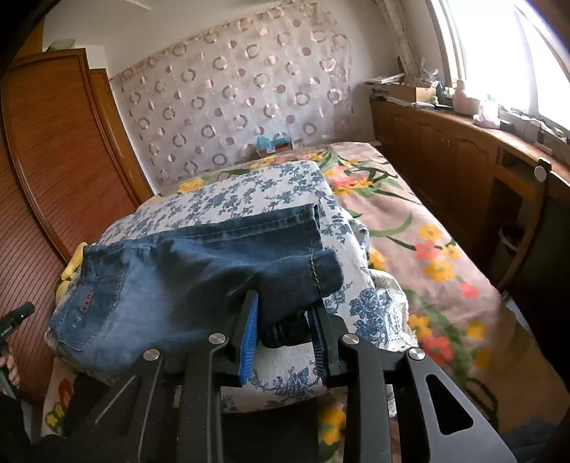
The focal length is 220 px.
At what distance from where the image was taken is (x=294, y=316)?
0.355ft

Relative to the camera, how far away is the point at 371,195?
773 millimetres

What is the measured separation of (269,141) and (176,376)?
214.3 cm

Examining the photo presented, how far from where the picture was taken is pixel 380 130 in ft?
5.741

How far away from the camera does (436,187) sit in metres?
1.178

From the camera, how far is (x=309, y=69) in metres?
1.582

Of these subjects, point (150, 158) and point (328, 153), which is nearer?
point (328, 153)

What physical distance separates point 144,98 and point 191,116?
0.613 m

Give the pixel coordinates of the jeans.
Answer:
[178,278]

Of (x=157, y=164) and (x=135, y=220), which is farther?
(x=157, y=164)

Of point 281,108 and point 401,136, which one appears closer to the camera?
point 401,136

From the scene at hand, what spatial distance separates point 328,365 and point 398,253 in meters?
0.530

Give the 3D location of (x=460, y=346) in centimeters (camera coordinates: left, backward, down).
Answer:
(-32.5, -28.4, 18.4)

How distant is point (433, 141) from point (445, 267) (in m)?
1.103

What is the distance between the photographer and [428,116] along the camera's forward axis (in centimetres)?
101.1

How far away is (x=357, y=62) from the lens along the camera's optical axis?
1496 millimetres

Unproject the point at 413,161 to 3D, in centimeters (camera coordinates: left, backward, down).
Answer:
(-96.4, -137.3, -61.6)

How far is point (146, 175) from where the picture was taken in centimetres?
217.0
